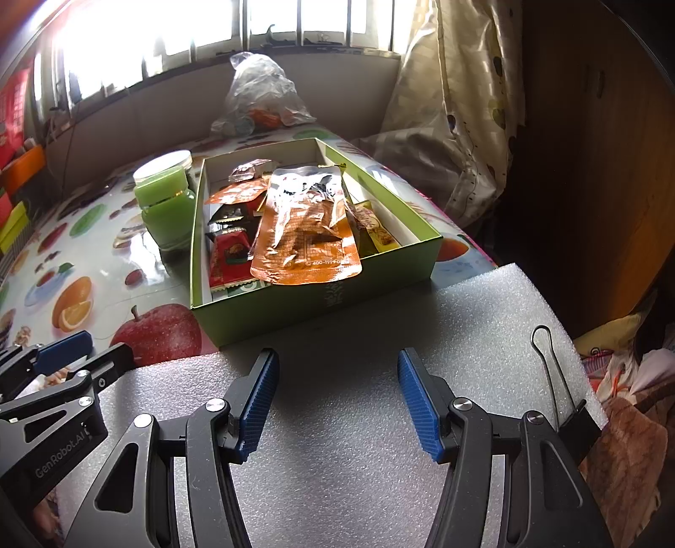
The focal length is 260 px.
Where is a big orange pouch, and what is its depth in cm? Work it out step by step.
Position in the image: (306, 242)
Edges: (259, 228), (348, 221)
Apparent size = √((348 − 259)² + (228 − 221)²) = 89 px
Real size ≈ 5.1 cm
Depth = focal length × real size / apparent size = 260 × 5.1 / 89 = 14.9 cm
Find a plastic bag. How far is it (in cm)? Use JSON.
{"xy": [261, 99], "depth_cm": 41.5}
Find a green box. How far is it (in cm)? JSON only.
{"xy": [240, 316], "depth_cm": 12.4}
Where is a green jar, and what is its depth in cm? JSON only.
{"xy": [167, 202], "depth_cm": 16.9}
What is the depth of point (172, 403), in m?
0.11
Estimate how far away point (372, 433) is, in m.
0.10
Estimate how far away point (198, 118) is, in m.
0.50
